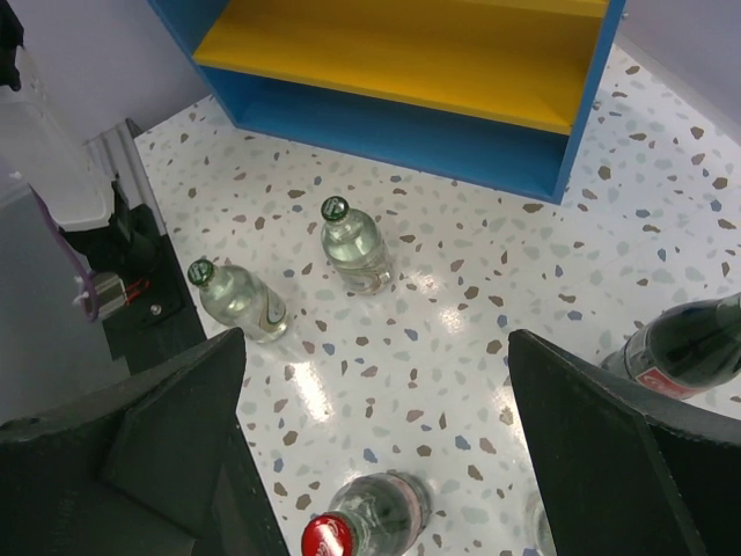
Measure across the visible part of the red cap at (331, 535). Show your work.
Physical span ≈ 2.4 cm
Edges: (303, 535), (351, 535)
Span in the image = 351 − 303 = 48 px
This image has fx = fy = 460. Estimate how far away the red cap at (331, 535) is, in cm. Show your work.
Depth = focal length × physical span / span in the image = 460 × 2.4 / 48 = 23.0 cm
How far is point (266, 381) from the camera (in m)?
0.561
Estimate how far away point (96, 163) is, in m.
0.758
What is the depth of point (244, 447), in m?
0.535
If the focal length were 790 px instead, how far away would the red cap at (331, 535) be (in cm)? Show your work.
Depth = focal length × physical span / span in the image = 790 × 2.4 / 48 = 39.5 cm
